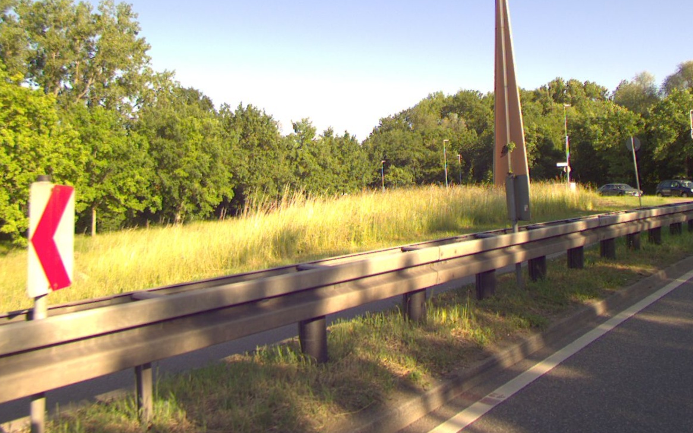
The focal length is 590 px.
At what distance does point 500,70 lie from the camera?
102ft

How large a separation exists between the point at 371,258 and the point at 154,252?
4328 millimetres

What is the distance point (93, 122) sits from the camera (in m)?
50.2

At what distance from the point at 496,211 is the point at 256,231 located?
33.4 feet

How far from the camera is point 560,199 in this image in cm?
2217

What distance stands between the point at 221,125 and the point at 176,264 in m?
56.6

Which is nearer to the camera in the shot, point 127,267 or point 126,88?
point 127,267

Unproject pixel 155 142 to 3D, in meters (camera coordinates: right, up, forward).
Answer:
(-19.36, 7.18, 58.07)

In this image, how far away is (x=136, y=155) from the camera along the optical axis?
5223cm

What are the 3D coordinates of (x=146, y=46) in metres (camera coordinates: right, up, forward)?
(-26.32, 21.39, 74.23)

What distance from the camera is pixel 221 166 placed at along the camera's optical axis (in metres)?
62.5

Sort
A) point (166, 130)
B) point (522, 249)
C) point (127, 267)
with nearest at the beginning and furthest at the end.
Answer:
1. point (522, 249)
2. point (127, 267)
3. point (166, 130)

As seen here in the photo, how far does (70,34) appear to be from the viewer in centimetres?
6762

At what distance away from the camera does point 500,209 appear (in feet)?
62.9

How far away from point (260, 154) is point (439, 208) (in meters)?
57.6

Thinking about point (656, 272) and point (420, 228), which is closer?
point (656, 272)

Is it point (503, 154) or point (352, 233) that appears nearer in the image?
point (352, 233)

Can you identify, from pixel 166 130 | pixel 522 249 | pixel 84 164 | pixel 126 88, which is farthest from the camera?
pixel 126 88

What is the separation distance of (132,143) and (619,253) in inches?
1968

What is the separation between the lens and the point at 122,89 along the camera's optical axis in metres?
67.8

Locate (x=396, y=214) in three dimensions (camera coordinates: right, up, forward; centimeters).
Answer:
(141, 9, 1704)

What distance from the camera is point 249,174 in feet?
234

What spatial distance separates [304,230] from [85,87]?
65.5 meters
